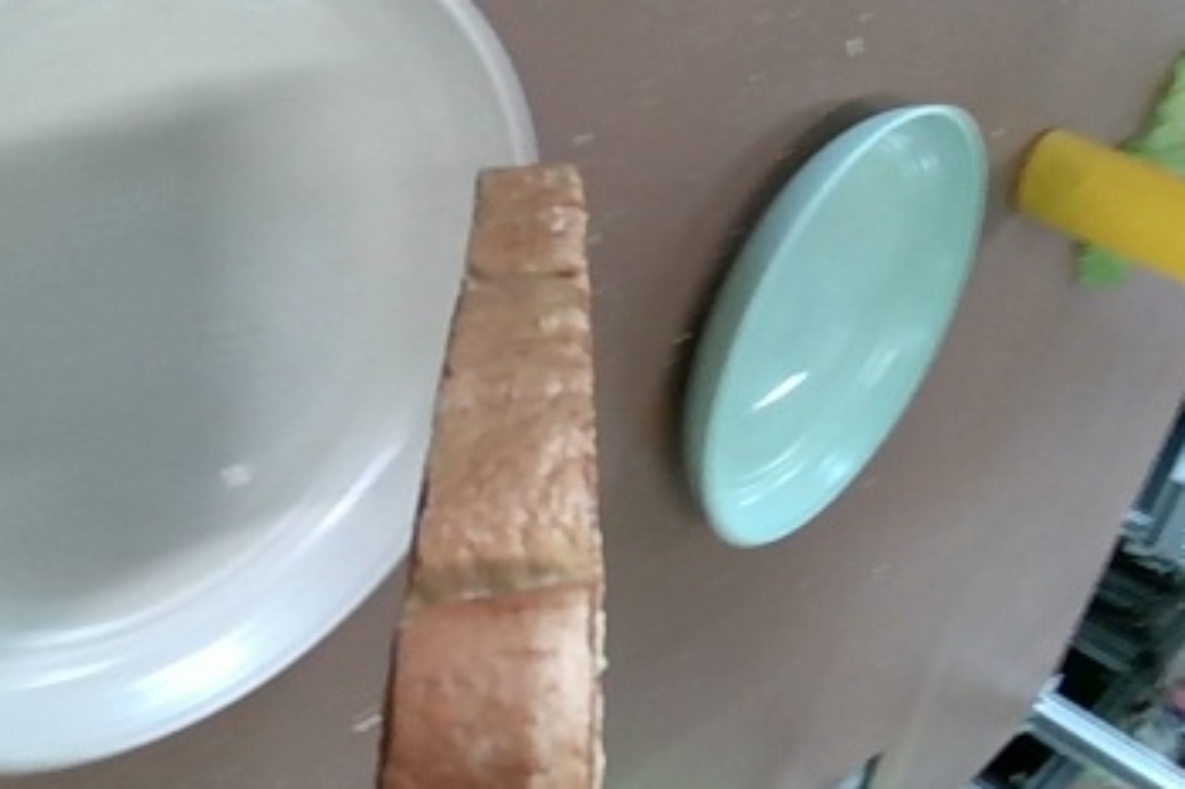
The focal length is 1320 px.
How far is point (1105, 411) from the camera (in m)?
1.19
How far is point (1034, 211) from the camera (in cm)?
73.2
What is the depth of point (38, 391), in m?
0.28
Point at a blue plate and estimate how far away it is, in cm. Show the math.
Pixel: (837, 299)
Edge pixels: (721, 534), (935, 106)
Size in pixels = √((935 - 721)² + (534 - 106)²) = 479 px
True size ≈ 19.9 cm
Depth = focal length × true size / size in pixels = 1320 × 19.9 / 479 = 54.8 cm
